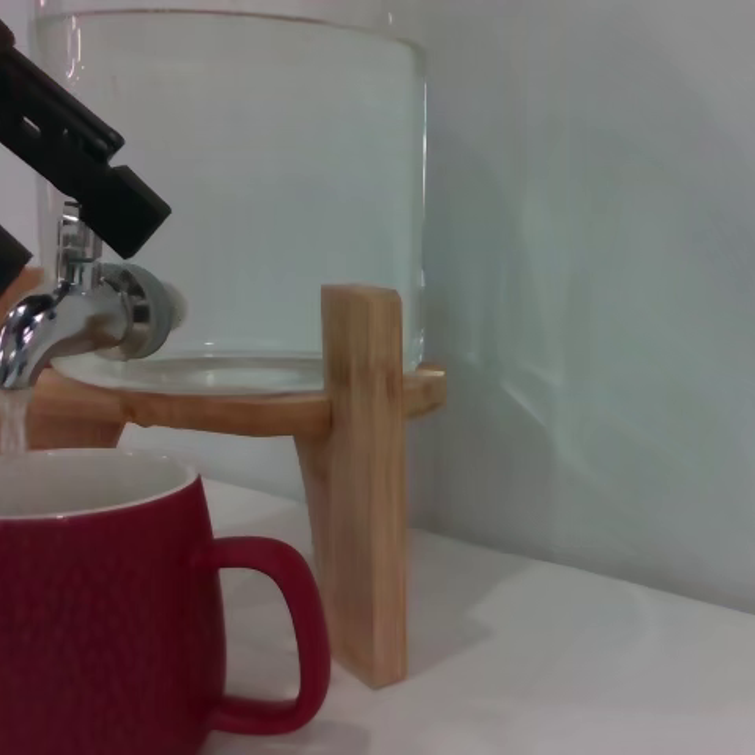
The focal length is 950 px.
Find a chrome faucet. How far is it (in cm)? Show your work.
Pixel: (104, 307)
Opposite edges: (33, 294), (145, 355)
Size in pixels = √((145 - 33)² + (355 - 294)²) = 128 px
Real size ≈ 4.1 cm
Depth = focal length × real size / size in pixels = 950 × 4.1 / 128 = 30.4 cm
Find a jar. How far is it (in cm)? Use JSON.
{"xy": [268, 117], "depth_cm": 33.5}
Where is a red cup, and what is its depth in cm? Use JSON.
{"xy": [110, 557], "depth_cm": 25.7}
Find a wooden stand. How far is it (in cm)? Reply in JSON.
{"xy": [348, 433], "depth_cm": 33.8}
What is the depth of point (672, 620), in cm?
42.2
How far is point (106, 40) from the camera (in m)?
0.330
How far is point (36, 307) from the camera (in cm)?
30.2
